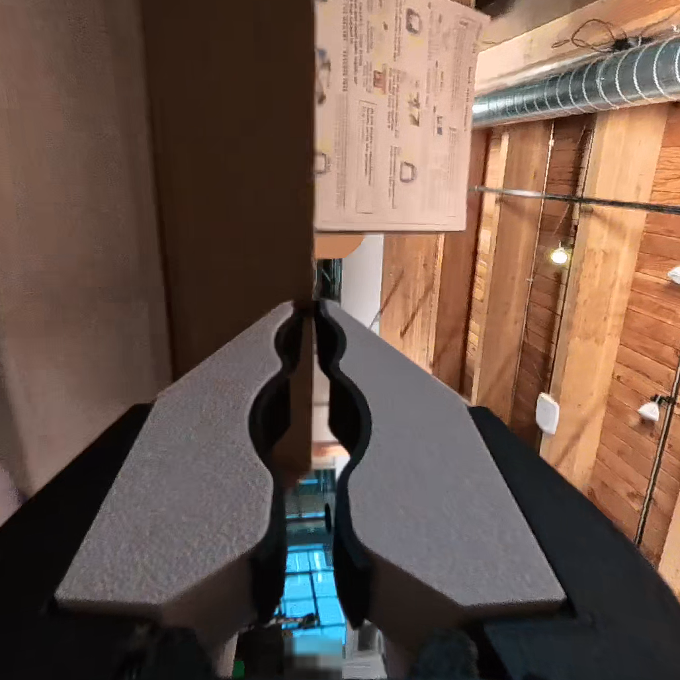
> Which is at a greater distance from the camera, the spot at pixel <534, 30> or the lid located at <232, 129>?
That's the spot at pixel <534, 30>.
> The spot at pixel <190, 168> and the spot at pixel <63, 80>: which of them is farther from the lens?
The spot at pixel <190, 168> is further away.
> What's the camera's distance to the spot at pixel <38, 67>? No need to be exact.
Around 12 cm.
